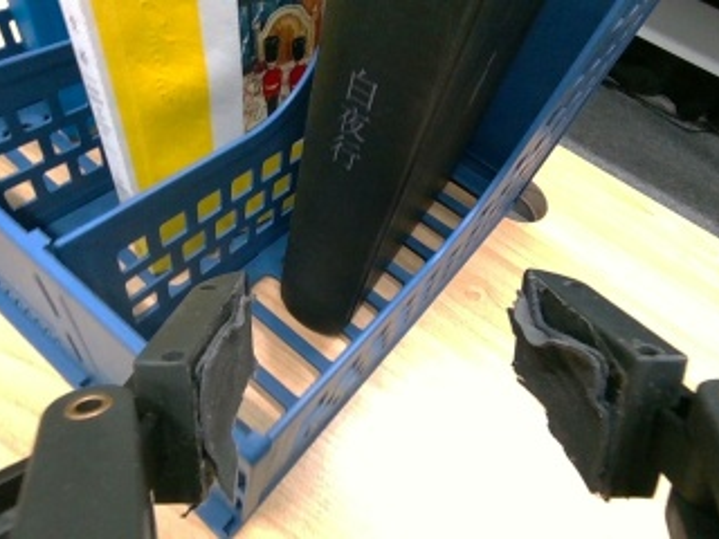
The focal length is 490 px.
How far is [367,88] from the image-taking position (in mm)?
135

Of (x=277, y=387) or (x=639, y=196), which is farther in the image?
(x=639, y=196)

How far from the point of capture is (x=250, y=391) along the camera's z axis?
21.4 cm

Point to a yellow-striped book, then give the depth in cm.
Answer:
(156, 77), 17.2 cm

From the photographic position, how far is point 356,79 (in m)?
0.135

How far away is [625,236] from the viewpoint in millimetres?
339

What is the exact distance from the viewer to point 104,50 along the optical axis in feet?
0.507

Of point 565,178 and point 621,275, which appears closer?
point 621,275

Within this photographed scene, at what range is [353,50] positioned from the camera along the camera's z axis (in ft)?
0.423

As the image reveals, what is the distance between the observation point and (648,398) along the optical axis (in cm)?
7.0

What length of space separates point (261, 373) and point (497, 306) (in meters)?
0.136

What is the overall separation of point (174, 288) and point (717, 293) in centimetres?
33.9

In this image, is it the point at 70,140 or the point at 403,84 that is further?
the point at 70,140

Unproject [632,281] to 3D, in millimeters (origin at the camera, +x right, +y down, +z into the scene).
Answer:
(173, 8, 313)

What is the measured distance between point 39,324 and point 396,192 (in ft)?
0.510

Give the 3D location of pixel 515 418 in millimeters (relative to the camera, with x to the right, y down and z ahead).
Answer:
(75, 72, 238)

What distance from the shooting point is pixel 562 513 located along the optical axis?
0.217 metres

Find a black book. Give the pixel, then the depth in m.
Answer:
[398,135], 0.142 m

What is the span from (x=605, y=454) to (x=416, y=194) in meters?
0.133
